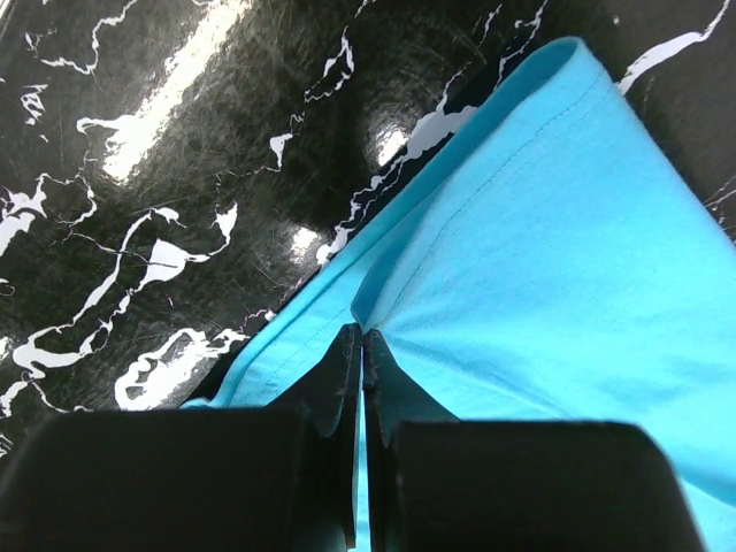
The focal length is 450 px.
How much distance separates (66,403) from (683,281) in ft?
0.91

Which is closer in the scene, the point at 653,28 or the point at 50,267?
the point at 653,28

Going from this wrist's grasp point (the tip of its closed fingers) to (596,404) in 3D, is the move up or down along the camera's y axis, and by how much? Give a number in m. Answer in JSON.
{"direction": "down", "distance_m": 0.043}

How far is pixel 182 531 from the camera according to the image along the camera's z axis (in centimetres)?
2.9

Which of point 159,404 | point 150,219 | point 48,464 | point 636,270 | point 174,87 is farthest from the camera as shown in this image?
point 159,404

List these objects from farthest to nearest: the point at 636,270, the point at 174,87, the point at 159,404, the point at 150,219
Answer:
the point at 159,404 → the point at 636,270 → the point at 150,219 → the point at 174,87

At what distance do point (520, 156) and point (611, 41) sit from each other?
1.74 inches

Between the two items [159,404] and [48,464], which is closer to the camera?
[48,464]

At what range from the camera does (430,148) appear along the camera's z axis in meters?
0.15

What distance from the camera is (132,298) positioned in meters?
0.17

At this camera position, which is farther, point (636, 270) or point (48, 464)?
point (636, 270)

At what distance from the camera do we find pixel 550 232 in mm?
167

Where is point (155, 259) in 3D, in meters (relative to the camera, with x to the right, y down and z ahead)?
(-0.080, -0.008, 0.166)

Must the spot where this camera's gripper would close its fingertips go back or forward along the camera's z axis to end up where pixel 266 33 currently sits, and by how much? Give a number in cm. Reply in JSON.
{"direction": "back", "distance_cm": 2.0}

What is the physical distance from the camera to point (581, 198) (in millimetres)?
161

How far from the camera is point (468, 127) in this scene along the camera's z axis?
0.15 meters

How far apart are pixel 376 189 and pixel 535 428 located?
134mm

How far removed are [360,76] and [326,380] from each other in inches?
3.74

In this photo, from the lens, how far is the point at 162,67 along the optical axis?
131 millimetres

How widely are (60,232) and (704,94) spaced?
0.754 feet

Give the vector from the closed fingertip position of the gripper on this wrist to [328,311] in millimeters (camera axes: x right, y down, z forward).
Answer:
(-15, -7, 33)

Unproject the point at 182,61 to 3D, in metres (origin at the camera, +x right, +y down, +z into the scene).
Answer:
(-0.055, -0.065, 0.131)

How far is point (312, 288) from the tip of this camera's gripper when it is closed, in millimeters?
38

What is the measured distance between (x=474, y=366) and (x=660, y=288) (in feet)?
0.28

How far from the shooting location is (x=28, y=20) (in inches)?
4.80

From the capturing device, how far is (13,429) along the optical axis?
20.8cm

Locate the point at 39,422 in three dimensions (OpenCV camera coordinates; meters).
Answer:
(-0.154, 0.067, 0.207)
